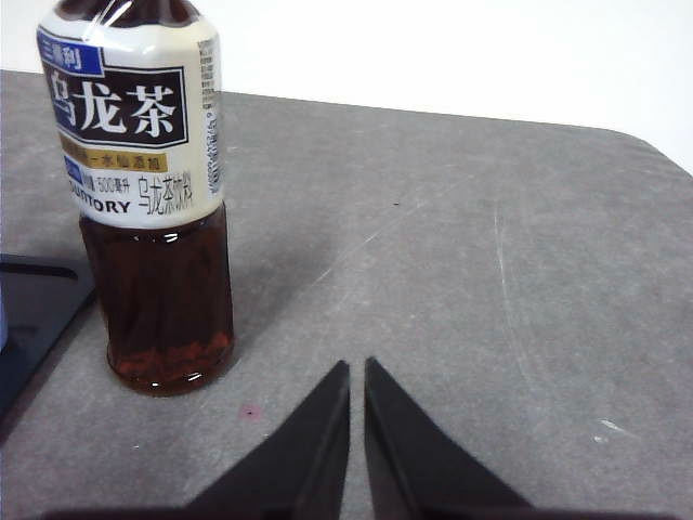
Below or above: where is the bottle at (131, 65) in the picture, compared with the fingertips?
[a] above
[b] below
a
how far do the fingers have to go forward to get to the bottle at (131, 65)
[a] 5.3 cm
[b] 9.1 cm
a
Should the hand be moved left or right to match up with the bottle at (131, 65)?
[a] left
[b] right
a
